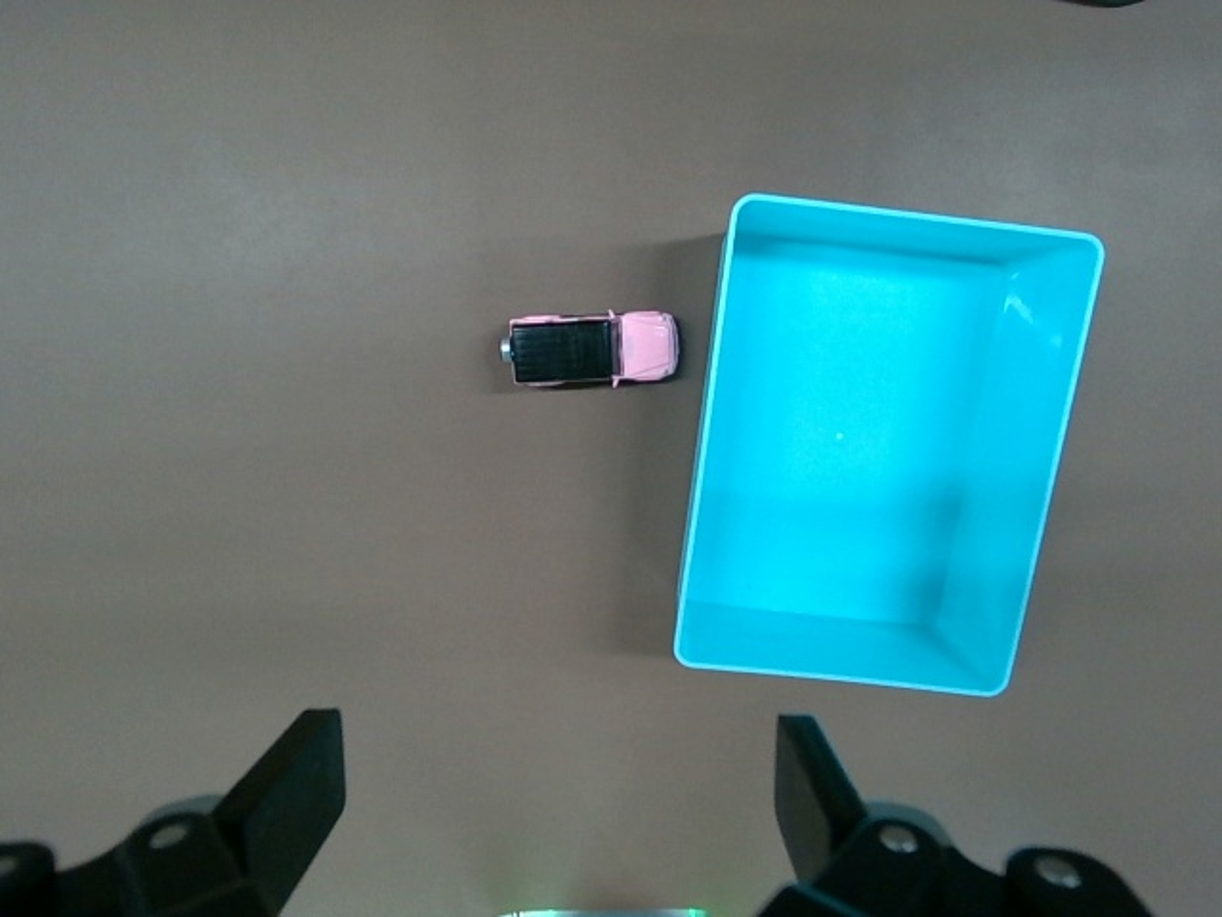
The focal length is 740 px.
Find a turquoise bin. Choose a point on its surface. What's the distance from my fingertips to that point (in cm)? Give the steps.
Where the fingertips would meet: pixel (567, 730), depth ≈ 16.4 cm
Turquoise bin: pixel (898, 352), depth ≈ 56.6 cm
Forward = object depth - fingertip depth = 56.6 - 16.4 = 40.2 cm
Right of the fingertips ≈ 22.8 cm
Down from the fingertips ≈ -14.3 cm
Distance = sqrt(forward^2 + right^2 + down^2) = sqrt(40.2^2 + 22.8^2 + (-14.3)^2) = 48.4 cm
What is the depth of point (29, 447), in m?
0.591
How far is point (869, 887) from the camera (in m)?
0.093
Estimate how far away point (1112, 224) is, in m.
0.552
